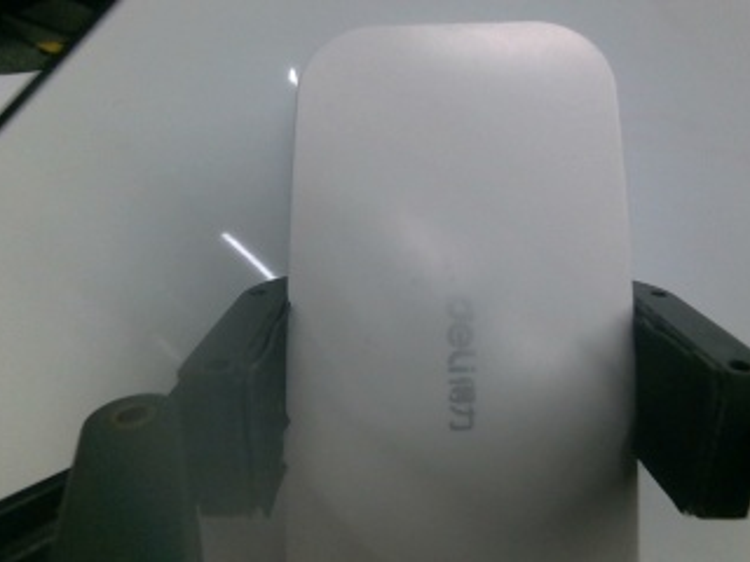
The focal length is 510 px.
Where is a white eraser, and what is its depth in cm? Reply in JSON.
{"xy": [458, 460], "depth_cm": 8.4}
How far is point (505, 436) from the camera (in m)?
0.084
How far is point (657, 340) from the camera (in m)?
0.080
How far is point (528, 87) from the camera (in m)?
0.093
